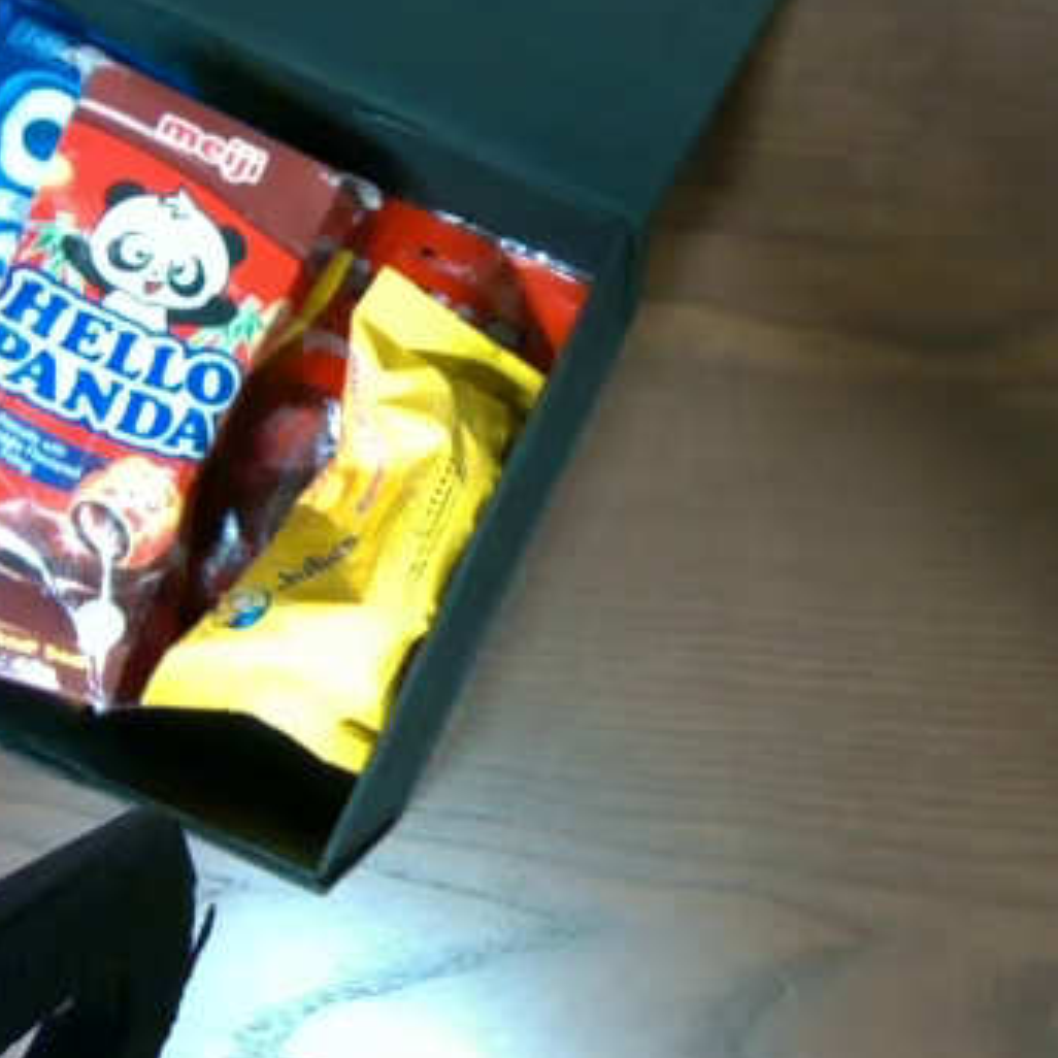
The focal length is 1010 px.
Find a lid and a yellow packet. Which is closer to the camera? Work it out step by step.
Lid: at (617, 23), depth ~ 33.6 cm
Yellow packet: at (292, 657), depth ~ 23.9 cm
Comparison: 23.9 < 33.6
Answer: yellow packet
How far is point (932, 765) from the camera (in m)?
0.32
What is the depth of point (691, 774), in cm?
31.8
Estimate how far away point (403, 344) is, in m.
0.25
